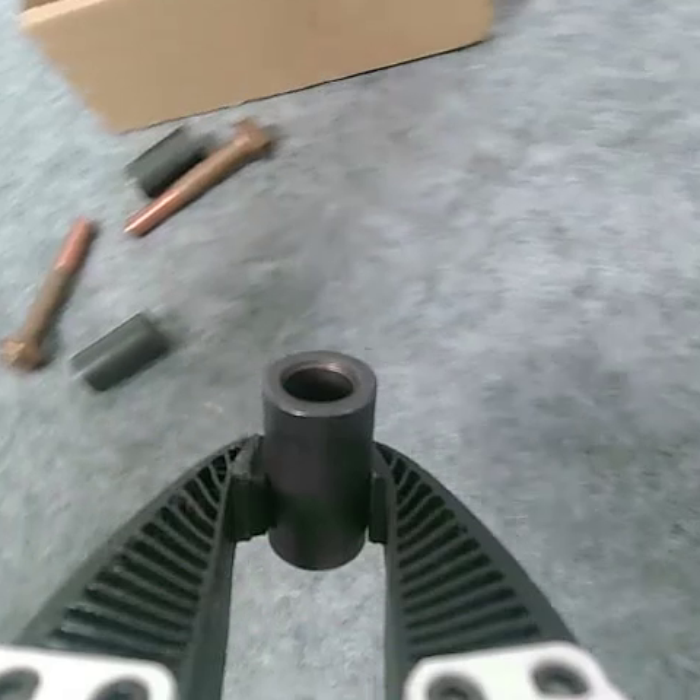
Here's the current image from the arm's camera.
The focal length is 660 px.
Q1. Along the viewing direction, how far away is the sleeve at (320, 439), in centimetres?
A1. I'd estimate 10.8 cm.

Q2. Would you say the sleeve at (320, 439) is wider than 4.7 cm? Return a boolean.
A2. false

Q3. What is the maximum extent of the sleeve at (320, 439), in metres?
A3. close to 0.040 m

